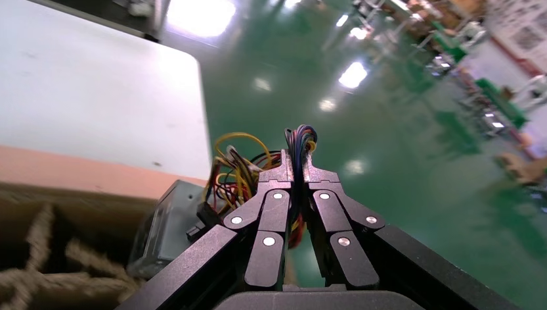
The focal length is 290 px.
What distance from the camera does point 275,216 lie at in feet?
0.339

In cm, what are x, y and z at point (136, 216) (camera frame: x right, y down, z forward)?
(-17.5, 7.9, 36.5)

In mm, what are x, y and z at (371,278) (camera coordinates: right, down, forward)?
(26, 33, 76)

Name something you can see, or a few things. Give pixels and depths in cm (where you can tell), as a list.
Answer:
- power supply (167, 226)
- white table (95, 95): 69.9 cm
- wires (299, 137)
- grid (36, 260): 27.2 cm

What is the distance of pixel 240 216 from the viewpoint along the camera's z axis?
4.12 inches

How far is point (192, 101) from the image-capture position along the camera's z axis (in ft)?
2.797

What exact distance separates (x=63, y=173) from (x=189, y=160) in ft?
1.326

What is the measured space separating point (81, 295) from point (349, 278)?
32.6 centimetres

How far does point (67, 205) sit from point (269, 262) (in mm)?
333

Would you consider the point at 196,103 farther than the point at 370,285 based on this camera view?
Yes

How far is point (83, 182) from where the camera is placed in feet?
1.058

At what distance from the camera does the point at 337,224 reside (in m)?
0.098

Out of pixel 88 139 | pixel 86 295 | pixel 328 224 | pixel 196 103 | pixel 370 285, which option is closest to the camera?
pixel 370 285

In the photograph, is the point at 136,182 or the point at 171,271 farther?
the point at 136,182

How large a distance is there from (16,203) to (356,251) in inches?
14.45

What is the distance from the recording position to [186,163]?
2.340ft

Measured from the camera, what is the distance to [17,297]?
257 mm

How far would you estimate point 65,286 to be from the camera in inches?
10.99
